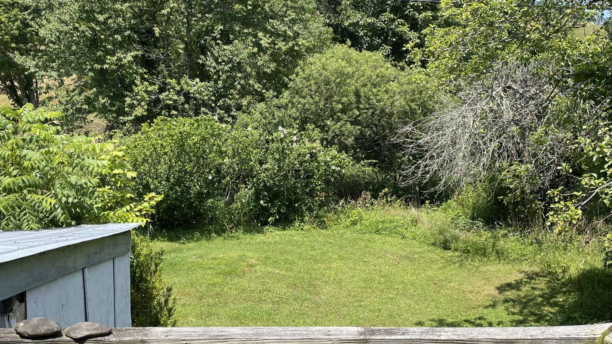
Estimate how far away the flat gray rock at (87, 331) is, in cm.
129.9
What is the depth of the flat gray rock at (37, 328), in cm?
128.2
